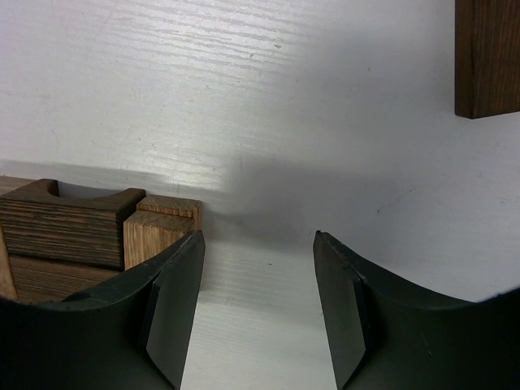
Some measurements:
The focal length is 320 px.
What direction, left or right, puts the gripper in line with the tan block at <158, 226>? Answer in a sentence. I'm going with left.
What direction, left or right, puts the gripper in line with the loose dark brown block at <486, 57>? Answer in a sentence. I'm going with right.
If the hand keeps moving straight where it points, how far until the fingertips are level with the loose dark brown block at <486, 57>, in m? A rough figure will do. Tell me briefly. 0.04 meters ahead.
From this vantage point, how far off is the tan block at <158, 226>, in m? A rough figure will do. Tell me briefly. 0.14 meters.
